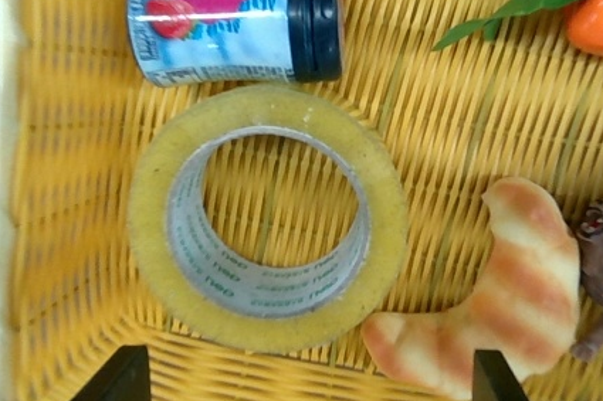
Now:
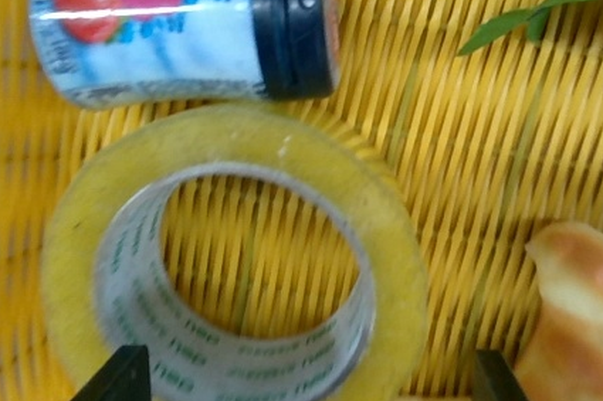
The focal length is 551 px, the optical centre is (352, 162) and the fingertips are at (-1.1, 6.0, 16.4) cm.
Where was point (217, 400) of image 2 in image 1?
[252, 303]
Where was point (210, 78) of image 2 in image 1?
[254, 65]
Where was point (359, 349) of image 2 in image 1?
[357, 263]
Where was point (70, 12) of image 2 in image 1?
[157, 16]
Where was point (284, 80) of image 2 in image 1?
[308, 67]
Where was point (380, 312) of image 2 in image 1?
[374, 235]
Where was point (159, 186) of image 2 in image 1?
[216, 142]
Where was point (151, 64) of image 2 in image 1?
[213, 54]
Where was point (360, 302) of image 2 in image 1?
[358, 231]
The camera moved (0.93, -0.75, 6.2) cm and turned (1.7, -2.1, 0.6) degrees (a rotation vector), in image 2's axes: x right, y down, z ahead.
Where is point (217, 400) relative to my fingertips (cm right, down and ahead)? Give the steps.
Same point in image 1: (252, 303)
Lens distortion: small
Without the rotation = (252, 303) rotated by (-1.7, 2.1, -0.6) degrees = (274, 321)
Parallax in y = 321 - 400 = -79 px
Pixels from centre = 321 - 162 = 159 px
Depth = (focal length * move down - pixels from centre * move ahead) / parallax = (551 * (-0.75) - 159 * 6.2) / (-79) = (-413.25 - 985.8) / (-79) = -1399.05 / (-79) = 17.7 cm
Right of the camera = (x - centre x) * depth / focal length = (217 - 352) * 17.7 / 551 = -4.3 cm
Down from the camera = (y - centre y) * depth / focal length = (400 - 162) * 17.7 / 551 = 7.6 cm
From the fingertips = (right, down, depth) - fingertips = (-4.3, 7.6, 17.7) - (-1.1, 6.0, 16.4) = (-3.2, 1.6, 1.3) cm
Between the fingers? no
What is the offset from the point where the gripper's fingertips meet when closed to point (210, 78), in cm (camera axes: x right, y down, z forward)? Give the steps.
Same point in image 1: (254, 65)
Lens distortion: small
Without the rotation = (254, 65) rotated by (-1.7, 2.1, -0.6) degrees = (274, 83)
Parallax in x = 274 - 210 = 64 px
Pixels from centre = 274 - 352 = -78 px
Depth = (focal length * move right - pixels from centre * move ahead) / parallax = (551 * 0.93 - (-78) * 6.2) / 64 = (512.43 - (-483.6)) / 64 = 996.03 / 64 = 15.6 cm
Right of the camera = (x - centre x) * depth / focal length = (210 - 352) * 15.6 / 551 = -4.0 cm
Down from the camera = (y - centre y) * depth / focal length = (78 - 162) * 15.6 / 551 = -2.4 cm
From the fingertips = (right, down, depth) - fingertips = (-4.0, -2.4, 15.6) - (-1.1, 6.0, 16.4) = (-2.9, -8.4, -0.8) cm
Between the fingers? no
